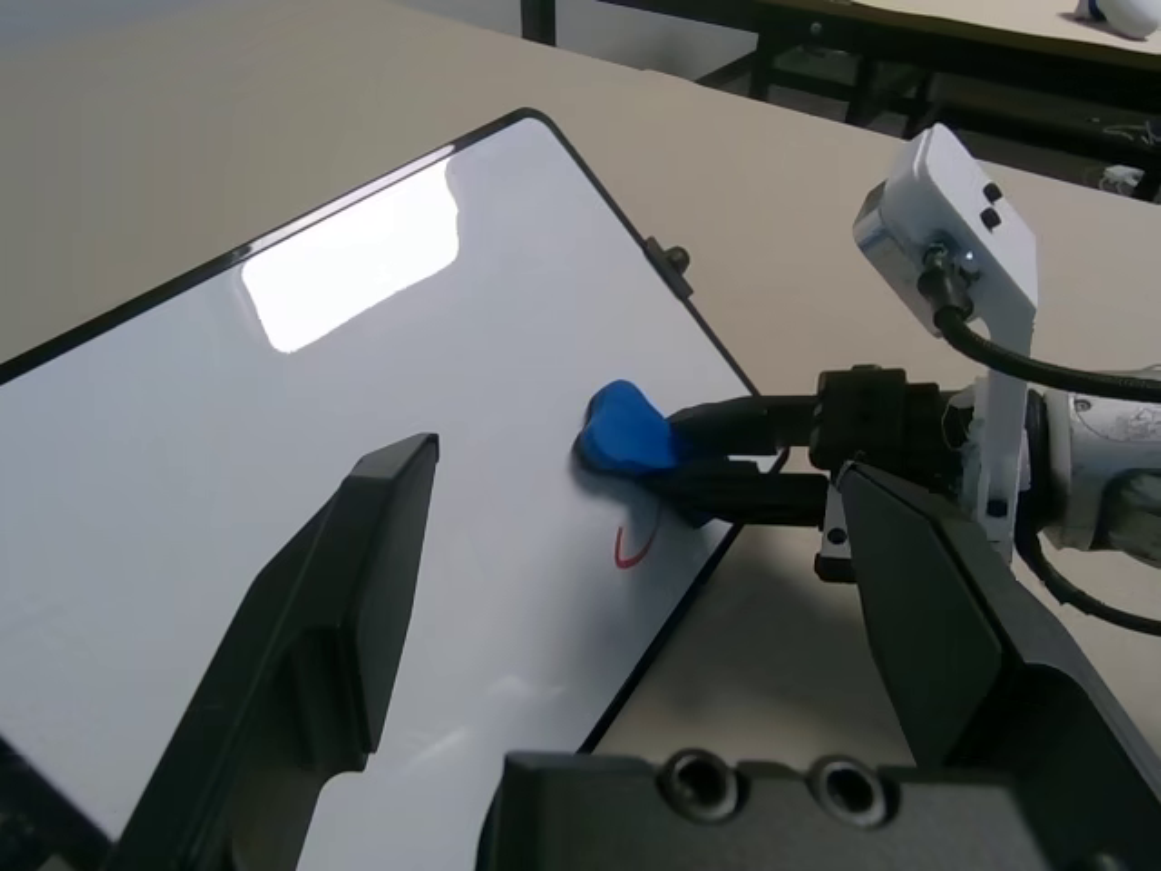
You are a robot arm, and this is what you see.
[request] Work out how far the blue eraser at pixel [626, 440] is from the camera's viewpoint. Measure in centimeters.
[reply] 30.9 cm or so.
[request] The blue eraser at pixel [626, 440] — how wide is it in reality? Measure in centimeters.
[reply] Around 4.1 cm across.
